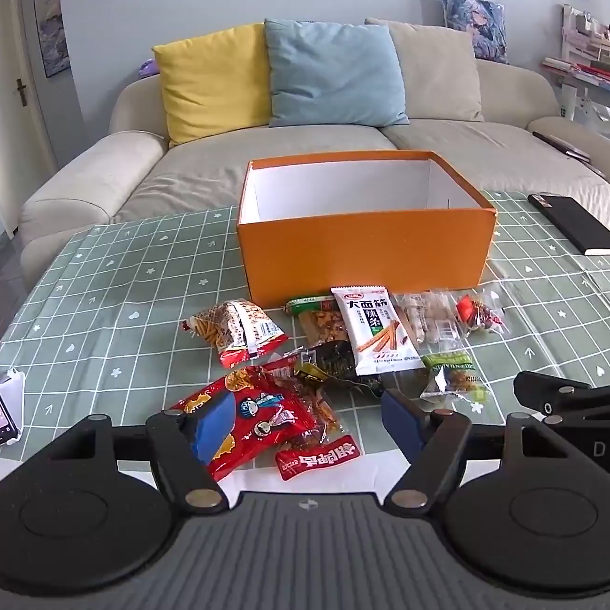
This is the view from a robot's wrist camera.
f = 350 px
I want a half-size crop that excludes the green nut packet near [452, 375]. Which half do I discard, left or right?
right
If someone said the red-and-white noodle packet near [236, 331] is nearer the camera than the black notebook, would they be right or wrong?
right
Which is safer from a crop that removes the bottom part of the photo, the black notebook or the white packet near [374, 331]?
the black notebook
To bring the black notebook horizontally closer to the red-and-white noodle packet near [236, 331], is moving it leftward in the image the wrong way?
no
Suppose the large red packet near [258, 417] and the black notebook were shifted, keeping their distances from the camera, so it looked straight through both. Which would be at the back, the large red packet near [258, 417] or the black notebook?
the black notebook
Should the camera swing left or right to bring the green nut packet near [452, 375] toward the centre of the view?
right
